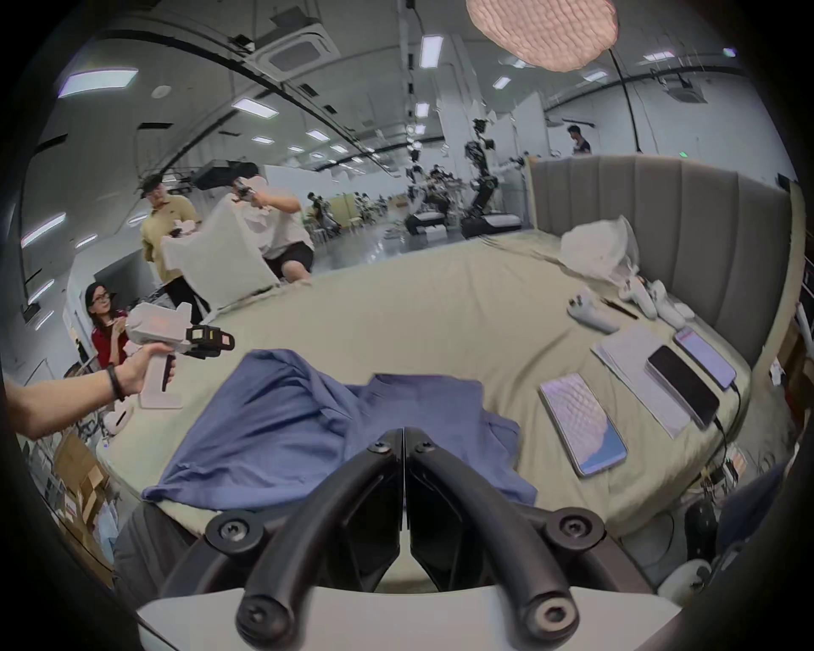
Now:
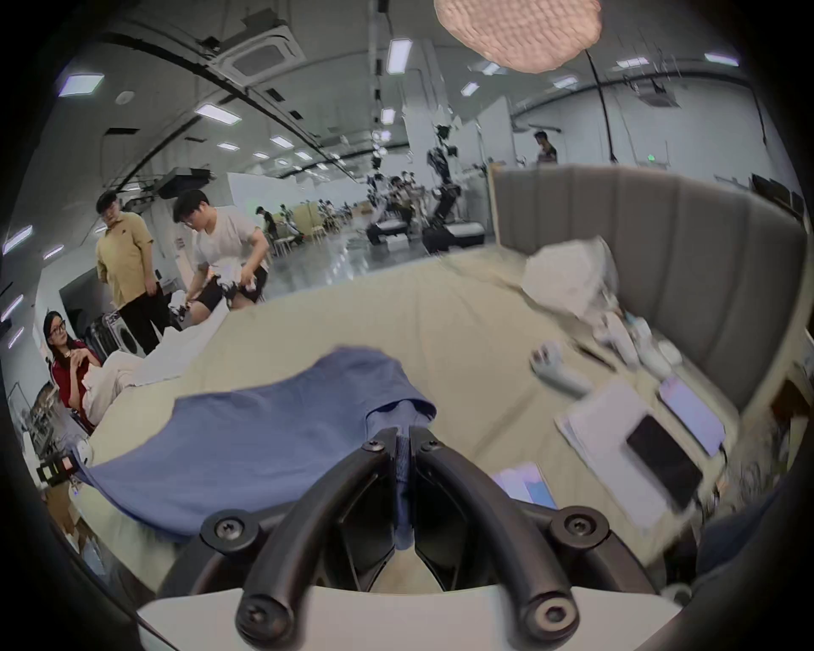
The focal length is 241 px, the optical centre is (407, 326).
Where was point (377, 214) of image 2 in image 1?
[415, 205]
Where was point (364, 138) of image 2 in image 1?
[398, 132]
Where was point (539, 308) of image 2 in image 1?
[573, 275]
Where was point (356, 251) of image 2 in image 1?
[394, 241]
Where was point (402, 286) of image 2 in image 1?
[451, 259]
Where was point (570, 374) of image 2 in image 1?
[600, 316]
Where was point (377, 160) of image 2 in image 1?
[414, 153]
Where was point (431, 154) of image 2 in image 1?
[469, 146]
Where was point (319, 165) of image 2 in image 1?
[355, 159]
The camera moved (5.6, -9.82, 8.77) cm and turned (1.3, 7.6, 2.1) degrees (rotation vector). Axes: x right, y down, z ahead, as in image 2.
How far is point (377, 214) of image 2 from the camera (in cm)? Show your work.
Same point in image 1: (415, 205)
Lens distortion: too large to triangulate
Depth by eye ~ 386.4 cm
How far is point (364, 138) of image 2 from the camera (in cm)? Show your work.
Same point in image 1: (398, 132)
Lens distortion: too large to triangulate
Depth by eye ~ 545.2 cm
